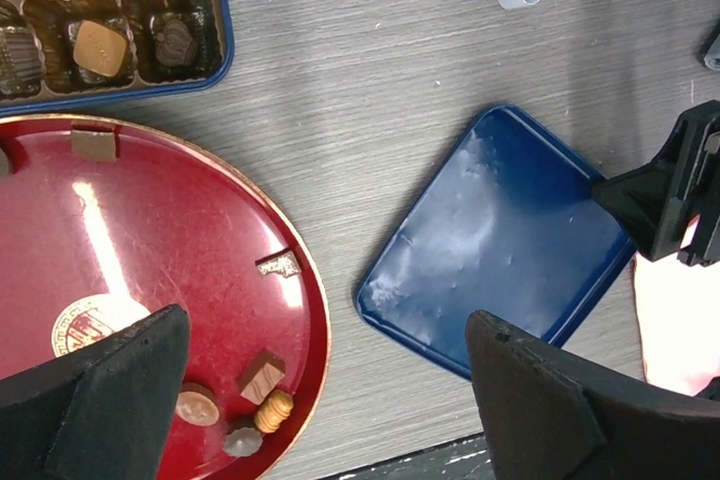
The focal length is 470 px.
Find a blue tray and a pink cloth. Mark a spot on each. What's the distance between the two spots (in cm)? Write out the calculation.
Blue tray: at (506, 246), depth: about 35.8 cm
Pink cloth: at (711, 309), depth: about 42.3 cm
Offset across the image: about 22.2 cm
Depth offset = 42.3 - 35.8 = 6.5 cm
Distance = sqrt(offset across the image^2 + depth offset^2) = sqrt(22.2^2 + 6.5^2) = 23.1 cm
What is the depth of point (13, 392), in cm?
8.0
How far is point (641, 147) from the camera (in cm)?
35.6
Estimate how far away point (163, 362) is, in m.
0.127
